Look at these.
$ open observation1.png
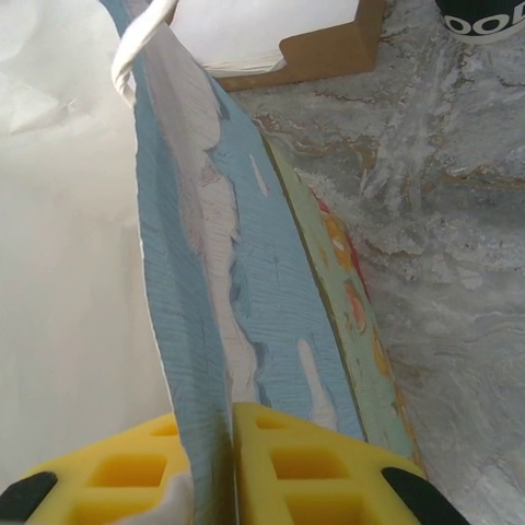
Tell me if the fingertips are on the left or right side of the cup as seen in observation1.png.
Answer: Left.
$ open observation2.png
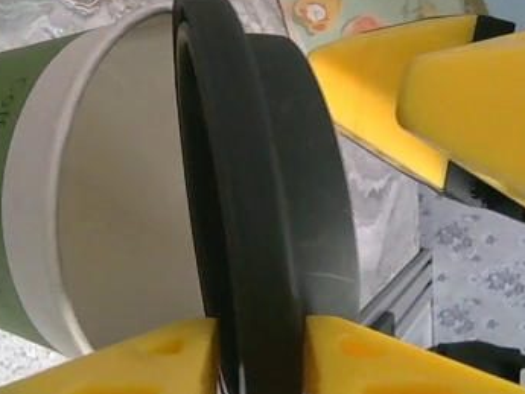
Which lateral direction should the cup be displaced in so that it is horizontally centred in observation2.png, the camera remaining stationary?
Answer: Right.
